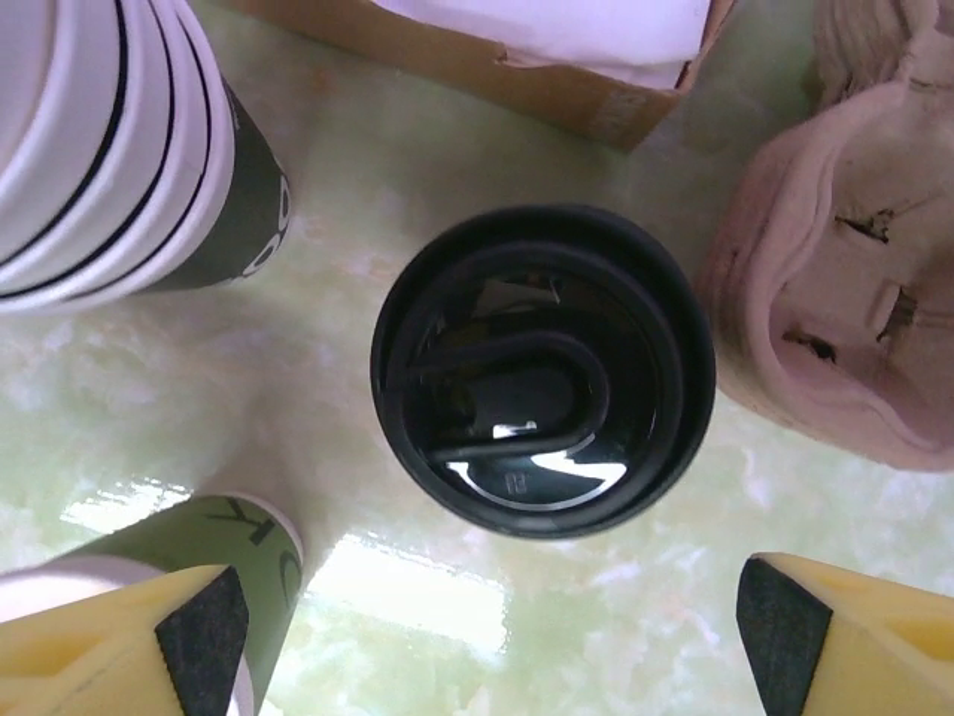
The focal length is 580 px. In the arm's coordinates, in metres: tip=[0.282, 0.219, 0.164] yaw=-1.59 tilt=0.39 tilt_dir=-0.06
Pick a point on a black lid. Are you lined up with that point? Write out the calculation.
Black lid: at (544, 364)
Spot straight below the gripper: (486, 497)
Error right in the image: about 0.014 m
Error up in the image: about 0.033 m
Image right, in the arm's axes = (cos(yaw), sin(yaw)) = (cos(-1.59), sin(-1.59)) = (-0.019, -1.000)
Image up, in the arm's axes = (-sin(yaw), cos(yaw)) = (1.000, -0.019)
Move = error right * image right + error up * image up = 0.014 * (-0.019, -1.000) + 0.033 * (1.000, -0.019) = (0.033, -0.015) m
New position = tip + move = (0.282, 0.219) + (0.033, -0.015) = (0.315, 0.204) m
Distance to move = sqrt(0.033^2 + (-0.015)^2) = 0.036 m
Lined up (within 0.02 m)? 0.036 >= 0.02, so no
